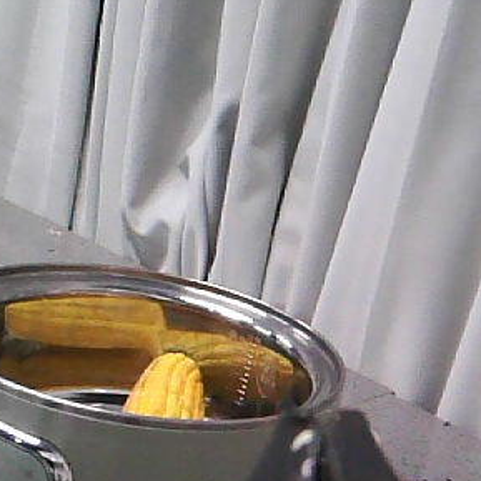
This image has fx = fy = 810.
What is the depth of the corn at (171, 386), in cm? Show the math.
Real size ≈ 4.4 cm
Endpoints: (135, 386), (202, 386)
Size in the image = 202 - 135 = 67 px
Depth = focal length * real size / size in the image = 810 * 4.4 / 67 = 53.2 cm
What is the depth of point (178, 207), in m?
1.054
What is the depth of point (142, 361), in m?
0.583
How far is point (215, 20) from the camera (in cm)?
106.4
